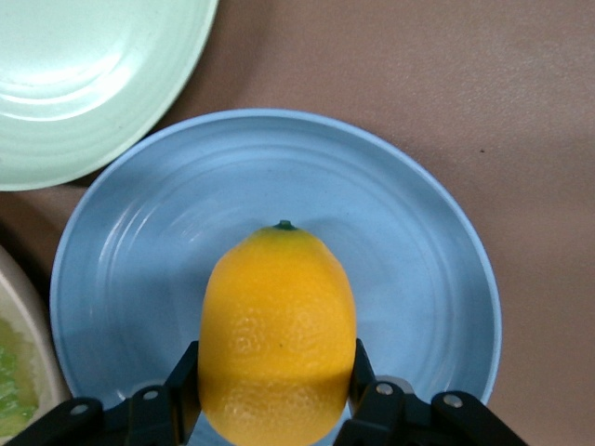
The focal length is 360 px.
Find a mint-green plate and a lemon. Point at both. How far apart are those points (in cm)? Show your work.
Mint-green plate: pixel (94, 72), depth: about 15.5 cm
Lemon: pixel (277, 343), depth: about 11.6 cm
Difference in the image plane: about 13.3 cm
Depth difference = 15.5 - 11.6 = 3.9 cm
Total distance = sqrt(difference in the image plane^2 + depth difference^2) = sqrt(13.3^2 + 3.9^2) = 13.9 cm
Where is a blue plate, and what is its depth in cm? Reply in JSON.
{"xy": [216, 177], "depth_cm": 15.5}
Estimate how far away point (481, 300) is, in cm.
14.4
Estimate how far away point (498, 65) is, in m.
0.145
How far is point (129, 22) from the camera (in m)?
0.148
